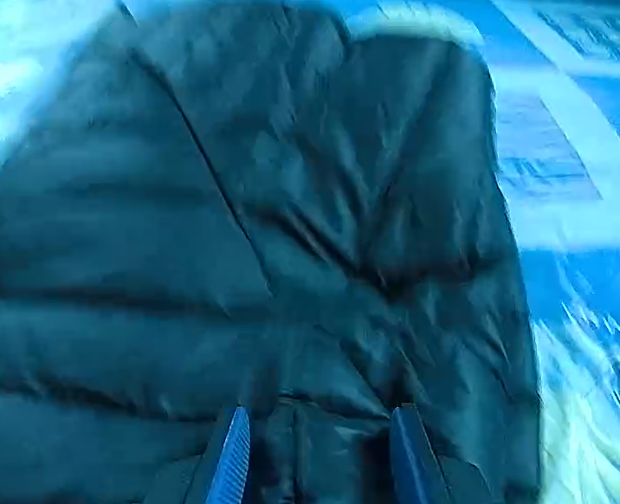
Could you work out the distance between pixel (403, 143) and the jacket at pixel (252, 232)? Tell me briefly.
The distance is about 67 millimetres.
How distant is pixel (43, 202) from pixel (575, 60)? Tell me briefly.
Around 483 millimetres.
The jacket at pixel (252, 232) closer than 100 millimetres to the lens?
no
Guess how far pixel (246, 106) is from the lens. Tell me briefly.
It's 211 millimetres away.
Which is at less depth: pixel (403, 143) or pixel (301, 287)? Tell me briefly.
It looks like pixel (301, 287) is nearer.
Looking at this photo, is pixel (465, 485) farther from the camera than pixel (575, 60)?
no
